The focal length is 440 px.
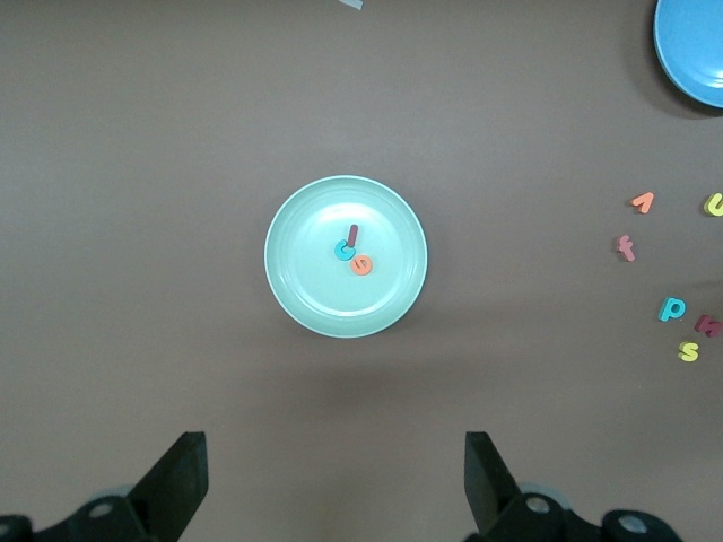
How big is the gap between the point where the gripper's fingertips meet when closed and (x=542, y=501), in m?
0.081

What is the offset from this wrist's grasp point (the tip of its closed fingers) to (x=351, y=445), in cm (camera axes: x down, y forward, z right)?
(16.4, 41.9, -0.7)

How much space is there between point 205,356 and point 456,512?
399 mm

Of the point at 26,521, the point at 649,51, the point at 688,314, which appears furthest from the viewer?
the point at 688,314

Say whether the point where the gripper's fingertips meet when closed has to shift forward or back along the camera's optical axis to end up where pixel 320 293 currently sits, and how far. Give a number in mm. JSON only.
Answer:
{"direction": "forward", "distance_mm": 386}

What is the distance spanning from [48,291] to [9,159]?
173mm

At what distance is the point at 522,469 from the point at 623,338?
216 millimetres

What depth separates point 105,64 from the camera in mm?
534

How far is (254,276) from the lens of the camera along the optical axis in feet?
1.838

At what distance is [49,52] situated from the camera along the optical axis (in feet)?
1.754

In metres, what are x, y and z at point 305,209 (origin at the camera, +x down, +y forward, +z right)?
(-0.081, 0.535, -0.073)

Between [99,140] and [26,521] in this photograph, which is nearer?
[26,521]

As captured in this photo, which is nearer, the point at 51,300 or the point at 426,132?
the point at 426,132

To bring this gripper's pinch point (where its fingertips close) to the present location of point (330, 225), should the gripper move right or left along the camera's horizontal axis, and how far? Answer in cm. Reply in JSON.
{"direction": "left", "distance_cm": 3.2}

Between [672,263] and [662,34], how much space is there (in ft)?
0.887

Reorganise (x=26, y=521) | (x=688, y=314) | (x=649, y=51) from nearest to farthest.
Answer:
1. (x=26, y=521)
2. (x=649, y=51)
3. (x=688, y=314)

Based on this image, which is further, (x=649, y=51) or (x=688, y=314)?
(x=688, y=314)

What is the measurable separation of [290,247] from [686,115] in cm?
50.4

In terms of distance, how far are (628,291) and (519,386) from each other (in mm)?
182

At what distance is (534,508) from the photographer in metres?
0.102

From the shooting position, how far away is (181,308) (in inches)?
22.36

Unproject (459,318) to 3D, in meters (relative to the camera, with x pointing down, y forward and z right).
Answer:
(0.055, 0.559, 0.120)

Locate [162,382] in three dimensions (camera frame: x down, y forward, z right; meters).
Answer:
(0.142, 0.581, -0.270)

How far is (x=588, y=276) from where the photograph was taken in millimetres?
548

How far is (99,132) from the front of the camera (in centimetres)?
54.4

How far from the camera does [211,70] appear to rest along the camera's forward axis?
53.2 cm

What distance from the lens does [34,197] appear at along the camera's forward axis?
556 mm
